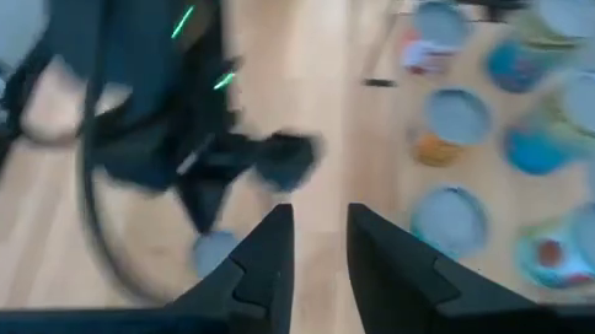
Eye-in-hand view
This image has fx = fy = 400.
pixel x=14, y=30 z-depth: 0.680 m
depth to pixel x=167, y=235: 0.518 m
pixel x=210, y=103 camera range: 0.268 m
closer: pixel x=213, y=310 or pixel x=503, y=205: pixel x=213, y=310
